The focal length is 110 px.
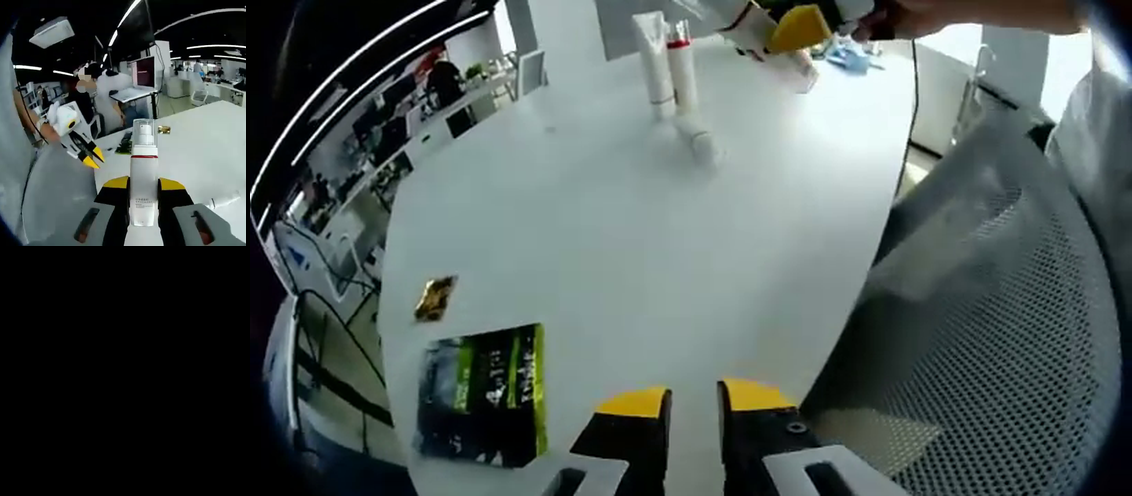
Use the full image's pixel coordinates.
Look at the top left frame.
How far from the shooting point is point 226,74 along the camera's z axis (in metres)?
2.775

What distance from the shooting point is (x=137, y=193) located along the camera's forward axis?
0.089 metres

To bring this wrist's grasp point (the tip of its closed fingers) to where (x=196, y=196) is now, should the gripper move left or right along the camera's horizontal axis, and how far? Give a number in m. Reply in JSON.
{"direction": "right", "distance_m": 0.130}

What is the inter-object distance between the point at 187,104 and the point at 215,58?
353.4 cm

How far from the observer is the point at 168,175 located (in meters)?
0.259

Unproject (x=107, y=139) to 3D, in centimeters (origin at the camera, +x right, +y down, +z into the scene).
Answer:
(-7.5, 7.8, 50.8)

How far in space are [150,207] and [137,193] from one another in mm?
23

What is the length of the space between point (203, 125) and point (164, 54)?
465.3 centimetres

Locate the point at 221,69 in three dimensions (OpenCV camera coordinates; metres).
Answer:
(4.294, -2.638, 2.977)

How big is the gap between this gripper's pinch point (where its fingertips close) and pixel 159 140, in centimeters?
31.5

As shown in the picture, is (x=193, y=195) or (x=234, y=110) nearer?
(x=193, y=195)

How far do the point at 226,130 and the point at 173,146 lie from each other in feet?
0.998

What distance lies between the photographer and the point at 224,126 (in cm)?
36.6

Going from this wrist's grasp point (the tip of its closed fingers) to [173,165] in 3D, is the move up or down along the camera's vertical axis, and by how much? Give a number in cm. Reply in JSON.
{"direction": "down", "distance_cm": 6.8}

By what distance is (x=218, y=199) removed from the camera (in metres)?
0.130

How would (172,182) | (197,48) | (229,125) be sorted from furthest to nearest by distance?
(197,48) > (229,125) > (172,182)

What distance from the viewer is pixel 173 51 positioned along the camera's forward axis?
12.761ft

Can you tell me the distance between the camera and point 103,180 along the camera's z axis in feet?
0.979

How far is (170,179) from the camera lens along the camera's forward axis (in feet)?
0.804

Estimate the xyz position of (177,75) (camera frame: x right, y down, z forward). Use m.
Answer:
(1.806, -1.689, 3.158)

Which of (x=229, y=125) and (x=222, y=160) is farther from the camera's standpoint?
(x=229, y=125)

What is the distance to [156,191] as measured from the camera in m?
0.086

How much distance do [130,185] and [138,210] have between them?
1.24 inches

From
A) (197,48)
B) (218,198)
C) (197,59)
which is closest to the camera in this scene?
(218,198)

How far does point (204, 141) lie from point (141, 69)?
2.179 ft

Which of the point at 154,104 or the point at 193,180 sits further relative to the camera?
the point at 154,104

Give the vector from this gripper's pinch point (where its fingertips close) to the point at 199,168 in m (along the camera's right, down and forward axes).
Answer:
(0.183, 0.073, 0.120)
